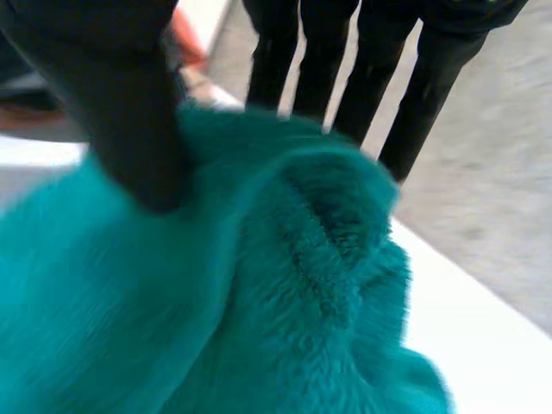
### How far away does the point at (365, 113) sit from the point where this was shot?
The point at (365, 113) sits about 14.3 centimeters away.

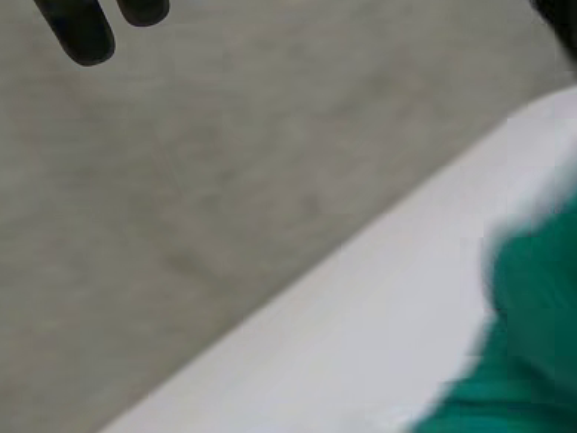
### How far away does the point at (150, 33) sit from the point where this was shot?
The point at (150, 33) sits about 70.9 centimeters away.

